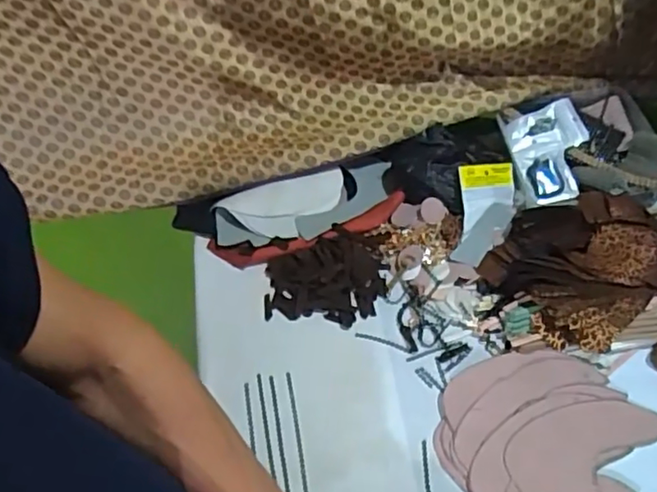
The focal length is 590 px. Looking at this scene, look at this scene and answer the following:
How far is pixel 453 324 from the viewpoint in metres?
0.71

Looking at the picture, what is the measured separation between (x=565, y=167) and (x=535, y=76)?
18.8cm

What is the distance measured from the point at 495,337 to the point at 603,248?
0.536 ft

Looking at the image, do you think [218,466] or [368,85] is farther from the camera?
[368,85]

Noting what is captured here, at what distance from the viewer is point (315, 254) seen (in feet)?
2.49

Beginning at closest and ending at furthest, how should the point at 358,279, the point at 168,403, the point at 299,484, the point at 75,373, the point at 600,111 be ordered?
the point at 75,373
the point at 168,403
the point at 299,484
the point at 358,279
the point at 600,111

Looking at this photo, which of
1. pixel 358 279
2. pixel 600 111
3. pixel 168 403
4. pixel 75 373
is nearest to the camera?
pixel 75 373

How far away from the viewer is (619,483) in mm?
584

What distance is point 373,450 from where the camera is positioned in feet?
2.09

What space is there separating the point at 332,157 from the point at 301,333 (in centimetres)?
25.3

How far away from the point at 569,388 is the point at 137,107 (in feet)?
2.23

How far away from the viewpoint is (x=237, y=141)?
2.832 ft

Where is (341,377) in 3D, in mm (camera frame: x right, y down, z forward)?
(15, 155, 688)

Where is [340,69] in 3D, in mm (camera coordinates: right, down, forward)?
(18, -256, 846)

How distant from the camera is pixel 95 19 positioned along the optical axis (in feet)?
2.41

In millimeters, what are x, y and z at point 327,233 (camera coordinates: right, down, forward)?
(-1, -17, 782)

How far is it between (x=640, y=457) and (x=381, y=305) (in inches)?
12.94

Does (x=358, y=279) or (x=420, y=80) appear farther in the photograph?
(x=420, y=80)

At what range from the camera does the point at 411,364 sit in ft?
2.26

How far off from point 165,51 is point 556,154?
54.5cm

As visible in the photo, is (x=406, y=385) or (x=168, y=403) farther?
(x=406, y=385)

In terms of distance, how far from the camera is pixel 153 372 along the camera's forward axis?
1.287ft

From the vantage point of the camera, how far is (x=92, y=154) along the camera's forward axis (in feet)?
2.80
